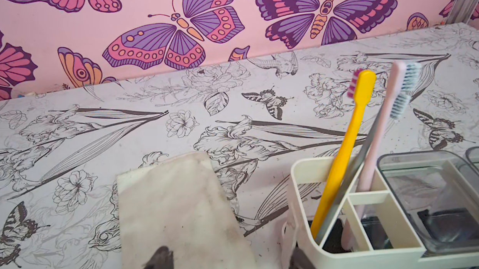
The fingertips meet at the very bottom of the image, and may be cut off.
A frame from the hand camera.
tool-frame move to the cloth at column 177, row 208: Left 6.5 centimetres, down 14.8 centimetres, forward 17.0 centimetres.
